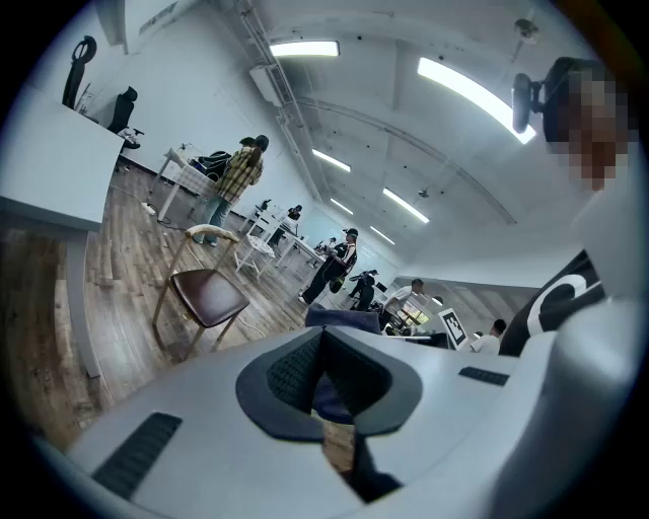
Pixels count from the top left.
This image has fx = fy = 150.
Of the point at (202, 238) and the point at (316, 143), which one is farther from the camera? the point at (316, 143)
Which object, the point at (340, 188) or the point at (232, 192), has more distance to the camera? the point at (340, 188)
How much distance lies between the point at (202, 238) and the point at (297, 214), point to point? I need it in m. 2.76 metres
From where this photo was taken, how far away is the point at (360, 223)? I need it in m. 5.53 metres
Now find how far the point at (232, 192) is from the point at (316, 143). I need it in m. 3.79 metres
